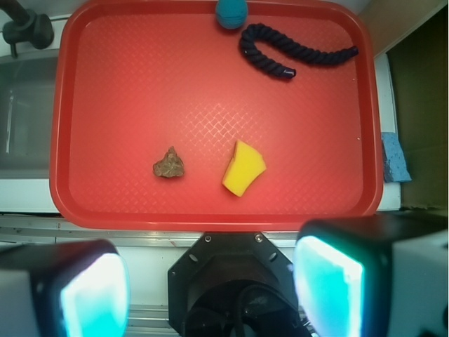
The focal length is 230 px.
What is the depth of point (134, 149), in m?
0.292
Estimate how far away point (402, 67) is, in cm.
28.9
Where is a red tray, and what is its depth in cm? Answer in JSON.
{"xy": [210, 83], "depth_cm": 29.9}
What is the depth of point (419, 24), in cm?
20.7
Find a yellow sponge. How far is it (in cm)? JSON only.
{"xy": [243, 168], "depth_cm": 26.2}
